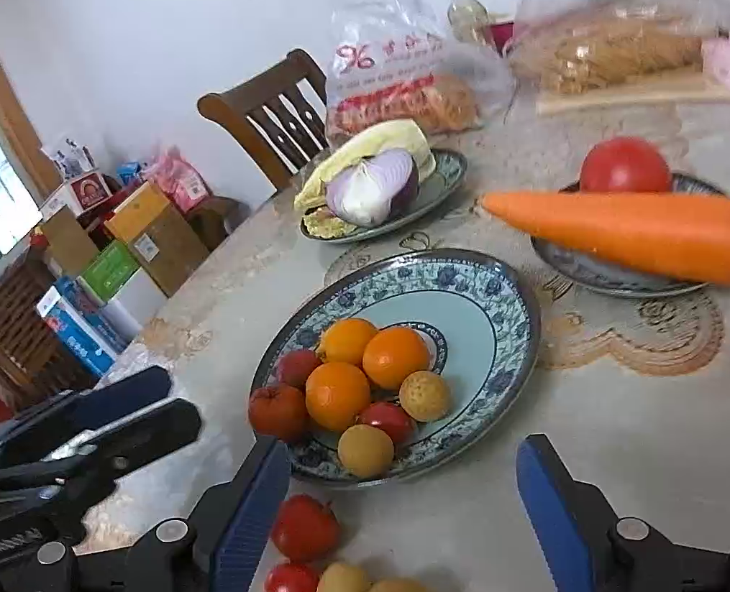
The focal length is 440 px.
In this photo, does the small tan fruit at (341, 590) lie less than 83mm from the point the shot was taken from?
nope
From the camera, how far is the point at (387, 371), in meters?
About 0.216m.
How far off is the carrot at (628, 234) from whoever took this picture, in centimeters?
About 19.2cm.
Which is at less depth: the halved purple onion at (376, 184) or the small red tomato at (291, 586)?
It's the small red tomato.
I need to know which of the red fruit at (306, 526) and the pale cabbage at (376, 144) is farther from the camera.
That's the pale cabbage.
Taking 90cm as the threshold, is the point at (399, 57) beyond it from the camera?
nope
